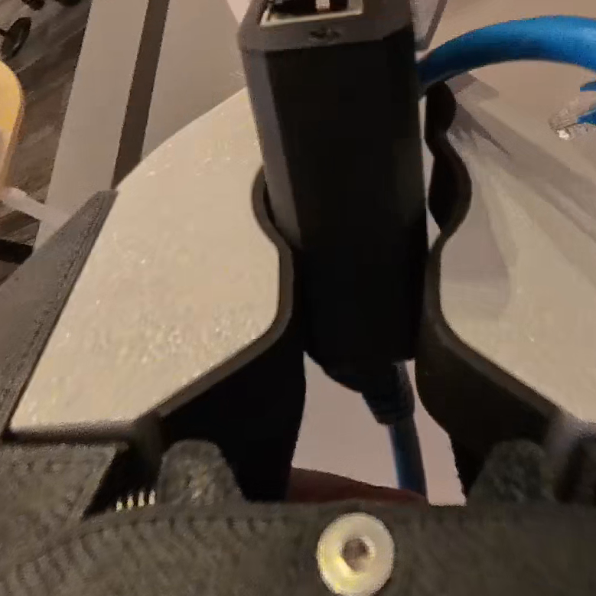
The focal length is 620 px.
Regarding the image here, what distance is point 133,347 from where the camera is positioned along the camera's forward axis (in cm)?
7.6

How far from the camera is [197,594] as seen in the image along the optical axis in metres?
0.056

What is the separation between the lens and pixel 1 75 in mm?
449

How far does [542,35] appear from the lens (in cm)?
6.8

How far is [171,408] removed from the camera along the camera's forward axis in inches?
2.78

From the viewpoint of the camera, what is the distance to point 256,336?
7.6cm

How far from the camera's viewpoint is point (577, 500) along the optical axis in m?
0.070

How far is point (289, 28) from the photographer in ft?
0.227
